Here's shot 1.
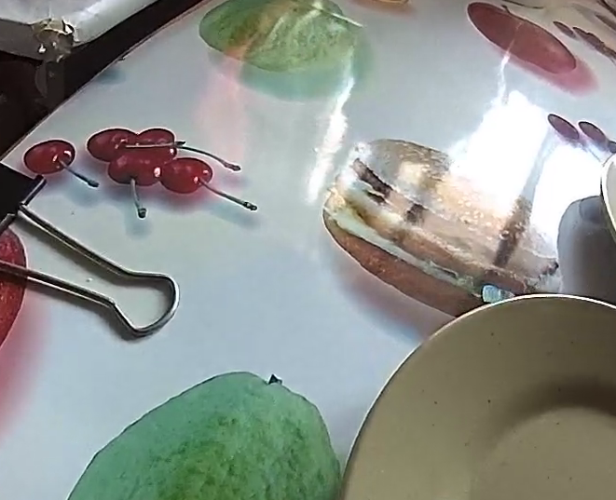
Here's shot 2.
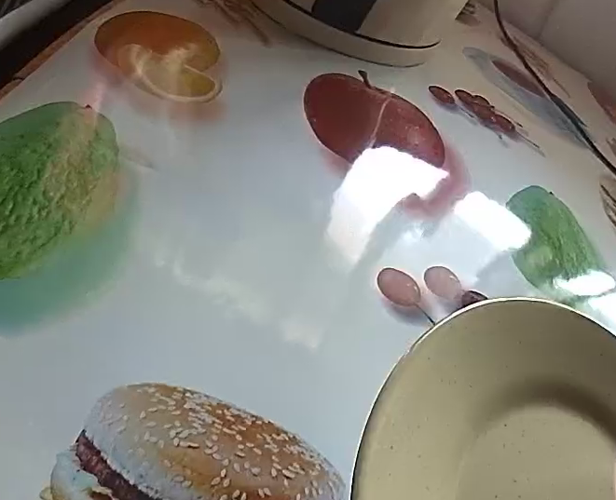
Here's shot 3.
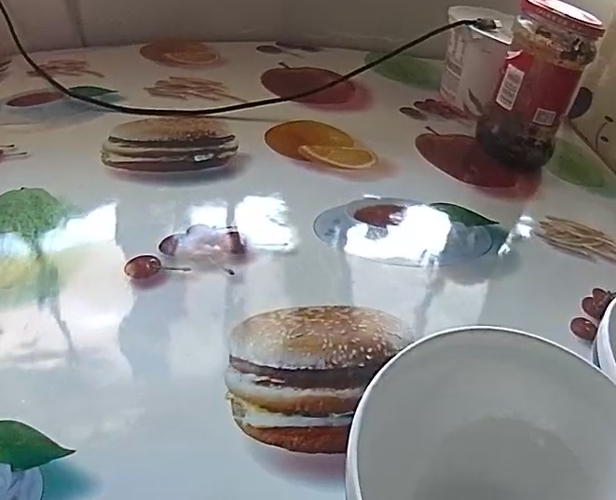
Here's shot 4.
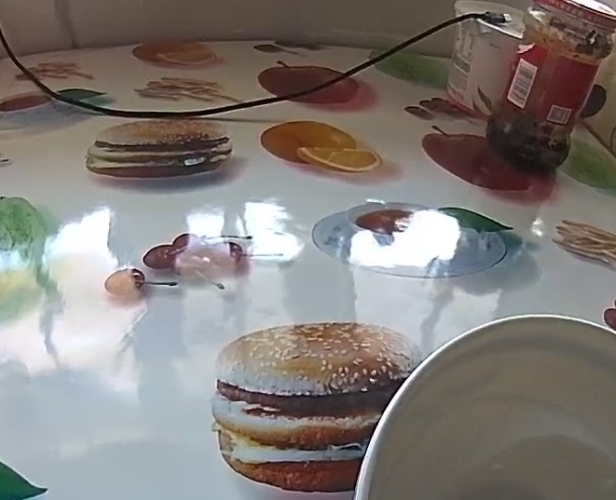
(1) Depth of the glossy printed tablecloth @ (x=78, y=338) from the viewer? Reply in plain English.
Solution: The distance between the lens and the glossy printed tablecloth @ (x=78, y=338) is 0.235m.
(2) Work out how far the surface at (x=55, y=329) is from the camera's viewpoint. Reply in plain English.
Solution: The estimated depth of the surface at (x=55, y=329) from the camera is 0.238m.
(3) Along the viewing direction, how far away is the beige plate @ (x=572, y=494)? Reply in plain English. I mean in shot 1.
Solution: Along the camera's viewing axis, the beige plate @ (x=572, y=494) is 0.132m out.
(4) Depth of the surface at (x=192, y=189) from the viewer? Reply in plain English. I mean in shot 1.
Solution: The distance from the camera to the surface at (x=192, y=189) comes out to 0.196m.
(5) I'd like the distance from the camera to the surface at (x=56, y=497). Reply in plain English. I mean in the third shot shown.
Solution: Relative to the camera, the surface at (x=56, y=497) sits at a depth of 0.190m.
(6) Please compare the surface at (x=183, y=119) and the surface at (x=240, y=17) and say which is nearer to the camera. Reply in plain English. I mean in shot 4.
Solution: From the camera's viewpoint, the closer of the surface at (x=183, y=119) and the surface at (x=240, y=17) is the surface at (x=183, y=119).
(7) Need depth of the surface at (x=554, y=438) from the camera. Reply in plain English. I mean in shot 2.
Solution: The camera sees the surface at (x=554, y=438) at a depth of 0.150m.
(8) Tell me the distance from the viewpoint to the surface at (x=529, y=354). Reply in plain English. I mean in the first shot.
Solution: The distance between the lens and the surface at (x=529, y=354) is 0.147m.
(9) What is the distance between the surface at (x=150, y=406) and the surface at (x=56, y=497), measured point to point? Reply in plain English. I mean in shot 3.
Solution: The segment joining the surface at (x=150, y=406) and the surface at (x=56, y=497) has a length of 0.055m.
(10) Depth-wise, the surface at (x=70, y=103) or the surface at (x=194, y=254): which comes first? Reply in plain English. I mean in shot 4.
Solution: In the comparison between the surface at (x=70, y=103) and the surface at (x=194, y=254), the closer to the camera is the surface at (x=194, y=254).
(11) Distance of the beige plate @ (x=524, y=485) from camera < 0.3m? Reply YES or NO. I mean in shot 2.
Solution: YES
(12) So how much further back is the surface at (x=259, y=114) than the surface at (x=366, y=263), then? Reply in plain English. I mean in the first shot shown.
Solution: The difference in camera distance, the surface at (x=259, y=114) minus the surface at (x=366, y=263), is 0.038m.
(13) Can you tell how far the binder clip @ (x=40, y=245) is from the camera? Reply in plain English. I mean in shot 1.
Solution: The estimated depth of the binder clip @ (x=40, y=245) from the camera is 0.169m.
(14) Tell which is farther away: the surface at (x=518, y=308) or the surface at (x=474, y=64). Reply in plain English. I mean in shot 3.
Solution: Of the surface at (x=518, y=308) and the surface at (x=474, y=64), the more remote from the camera is the surface at (x=474, y=64).
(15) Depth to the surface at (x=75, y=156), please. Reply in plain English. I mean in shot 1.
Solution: The camera sees the surface at (x=75, y=156) at a depth of 0.195m.
